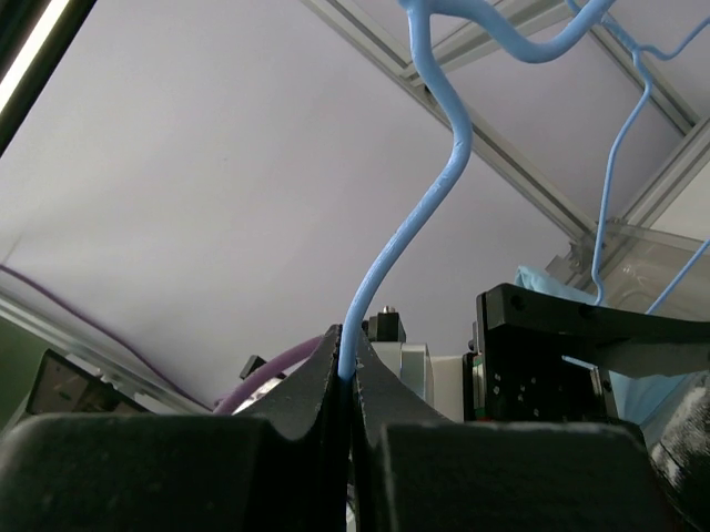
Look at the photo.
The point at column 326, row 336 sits 13 centimetres from the camera.
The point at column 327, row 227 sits 79 centimetres from the camera.
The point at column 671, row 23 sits 66 centimetres from the camera.
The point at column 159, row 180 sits 74 centimetres from the camera.
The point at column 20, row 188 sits 72 centimetres from the camera.
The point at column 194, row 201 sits 75 centimetres from the camera.
